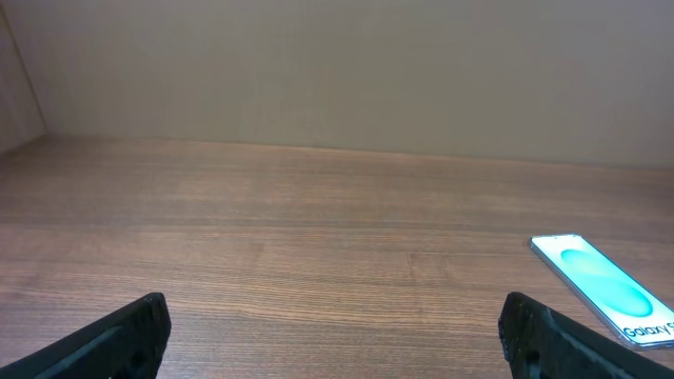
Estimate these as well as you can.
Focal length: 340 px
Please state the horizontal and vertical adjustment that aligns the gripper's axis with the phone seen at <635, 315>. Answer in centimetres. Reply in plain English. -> The sideways and vertical offset from the gripper's axis to the phone seen at <635, 315> is 27.7 cm right and 17.0 cm down.
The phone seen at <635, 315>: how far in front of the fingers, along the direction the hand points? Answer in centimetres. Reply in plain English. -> The forward distance from the fingertips along the tool axis to the phone seen at <635, 315> is 16.1 cm.
